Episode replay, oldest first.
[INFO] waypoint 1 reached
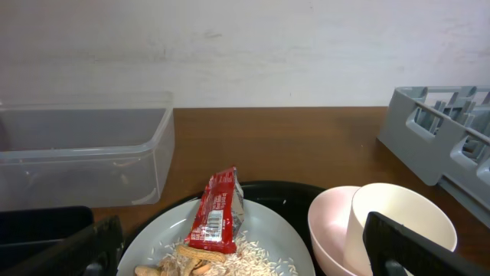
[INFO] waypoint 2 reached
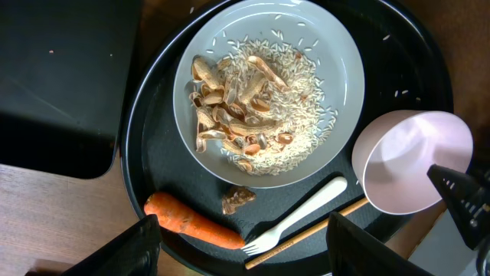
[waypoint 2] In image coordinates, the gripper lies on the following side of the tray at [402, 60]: left.
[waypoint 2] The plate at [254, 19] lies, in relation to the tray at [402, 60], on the left side of it in the image.
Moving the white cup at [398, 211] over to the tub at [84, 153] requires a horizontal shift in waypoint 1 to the left.
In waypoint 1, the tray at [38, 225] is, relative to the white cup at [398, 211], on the left.
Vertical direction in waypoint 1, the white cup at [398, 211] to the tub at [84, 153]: up.
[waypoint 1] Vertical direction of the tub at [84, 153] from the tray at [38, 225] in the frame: up
